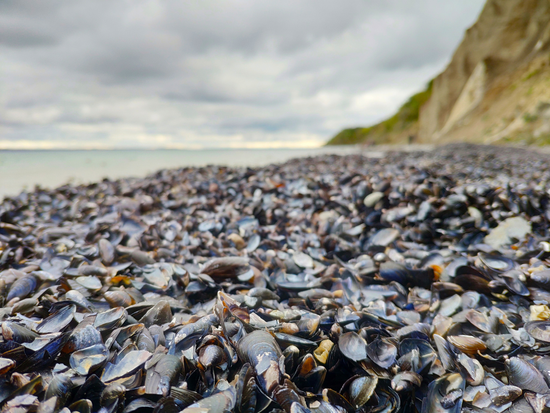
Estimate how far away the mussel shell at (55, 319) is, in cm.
40.4
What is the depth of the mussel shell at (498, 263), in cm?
52.3
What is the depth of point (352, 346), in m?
0.391
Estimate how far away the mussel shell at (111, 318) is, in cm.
41.0
